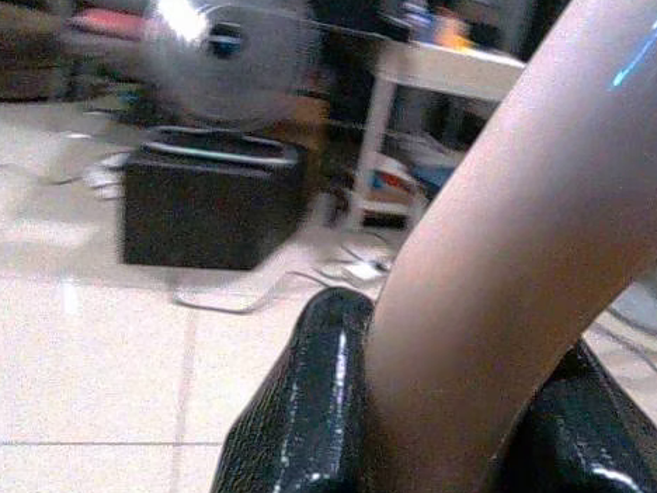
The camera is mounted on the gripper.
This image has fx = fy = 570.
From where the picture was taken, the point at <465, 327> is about 60 mm away.
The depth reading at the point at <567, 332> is 59 mm.
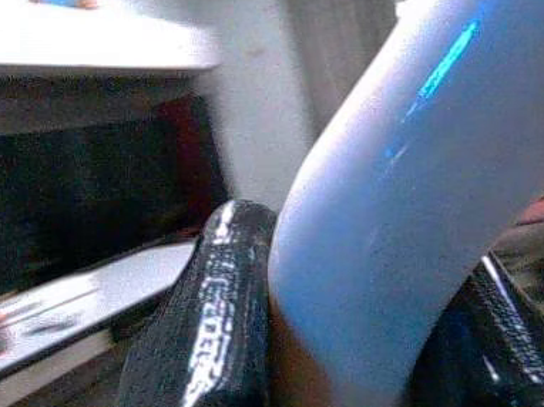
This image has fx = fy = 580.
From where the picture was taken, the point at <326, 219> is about 65 mm away.
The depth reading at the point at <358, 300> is 65 mm.
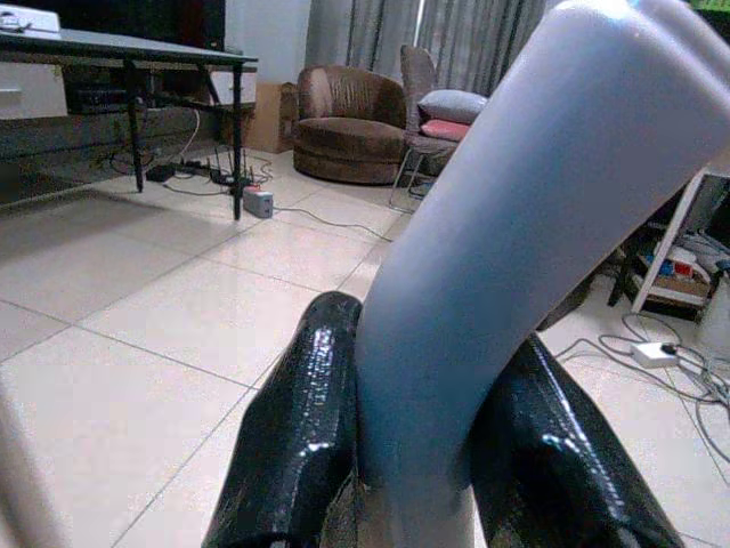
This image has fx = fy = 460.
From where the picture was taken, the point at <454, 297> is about 60 mm away.
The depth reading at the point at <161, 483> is 796 mm.
